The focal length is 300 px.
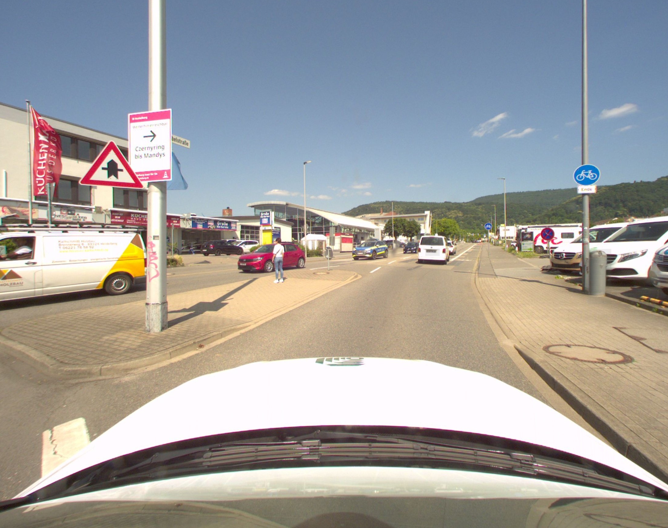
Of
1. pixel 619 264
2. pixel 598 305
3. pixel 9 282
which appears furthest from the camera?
pixel 619 264

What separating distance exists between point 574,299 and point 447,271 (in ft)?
26.9

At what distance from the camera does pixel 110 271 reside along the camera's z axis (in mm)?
8839

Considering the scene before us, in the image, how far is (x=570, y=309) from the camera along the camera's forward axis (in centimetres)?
640

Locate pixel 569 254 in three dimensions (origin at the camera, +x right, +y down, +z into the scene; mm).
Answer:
(8940, -356, 11183)

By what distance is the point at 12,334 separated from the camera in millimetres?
5089

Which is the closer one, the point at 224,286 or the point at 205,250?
the point at 224,286

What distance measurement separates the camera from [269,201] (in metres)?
60.9

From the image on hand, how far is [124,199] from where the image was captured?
26.9 metres

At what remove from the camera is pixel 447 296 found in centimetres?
845

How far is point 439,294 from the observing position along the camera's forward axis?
879 cm

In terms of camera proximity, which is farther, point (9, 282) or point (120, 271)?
point (120, 271)

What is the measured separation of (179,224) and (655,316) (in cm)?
3193

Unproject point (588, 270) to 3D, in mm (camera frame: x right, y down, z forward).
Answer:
(6917, 172, 8026)

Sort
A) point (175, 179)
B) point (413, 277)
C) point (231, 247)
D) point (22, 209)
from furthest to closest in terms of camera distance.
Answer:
point (231, 247) → point (22, 209) → point (413, 277) → point (175, 179)

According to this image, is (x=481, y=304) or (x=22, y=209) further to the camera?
(x=22, y=209)

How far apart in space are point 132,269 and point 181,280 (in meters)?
2.41

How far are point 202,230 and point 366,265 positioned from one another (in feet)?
76.6

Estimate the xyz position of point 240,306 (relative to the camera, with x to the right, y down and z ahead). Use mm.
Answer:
(-2290, 1022, 7342)

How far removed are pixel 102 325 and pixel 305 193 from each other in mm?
24275

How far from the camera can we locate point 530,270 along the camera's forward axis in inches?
554

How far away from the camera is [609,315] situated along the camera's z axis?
229 inches

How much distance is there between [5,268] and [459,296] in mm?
11483
